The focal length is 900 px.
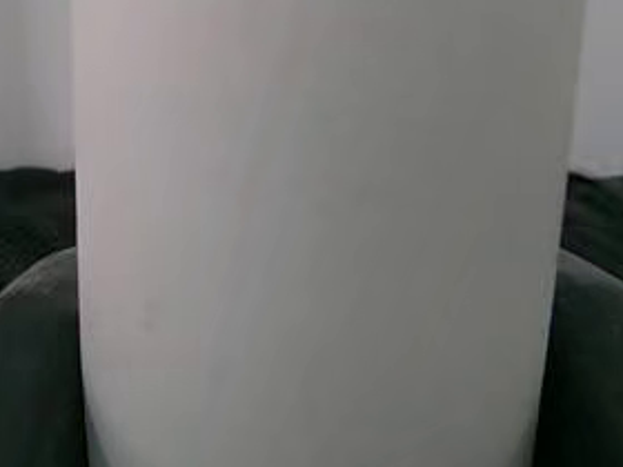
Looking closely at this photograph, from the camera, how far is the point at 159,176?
0.194 ft

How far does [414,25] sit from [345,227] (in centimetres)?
1.3

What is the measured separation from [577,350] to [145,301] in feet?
0.109

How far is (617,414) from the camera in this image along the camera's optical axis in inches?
2.59

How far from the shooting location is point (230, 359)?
60 millimetres

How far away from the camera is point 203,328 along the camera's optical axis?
0.197 feet

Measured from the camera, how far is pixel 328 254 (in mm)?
58

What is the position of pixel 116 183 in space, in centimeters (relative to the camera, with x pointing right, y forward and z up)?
(-1.4, 6.2, 0.4)

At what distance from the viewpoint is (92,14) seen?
0.062 m

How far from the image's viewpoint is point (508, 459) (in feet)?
0.228

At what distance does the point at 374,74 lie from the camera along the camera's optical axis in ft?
0.184

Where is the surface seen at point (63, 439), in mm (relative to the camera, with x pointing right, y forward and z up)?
(-18, 64, -15)

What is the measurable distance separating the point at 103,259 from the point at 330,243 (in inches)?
0.69

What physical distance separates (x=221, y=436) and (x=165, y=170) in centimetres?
1.9

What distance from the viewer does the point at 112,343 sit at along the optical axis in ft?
0.212

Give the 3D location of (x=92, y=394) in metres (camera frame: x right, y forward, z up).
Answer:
(-0.017, 0.067, -0.012)
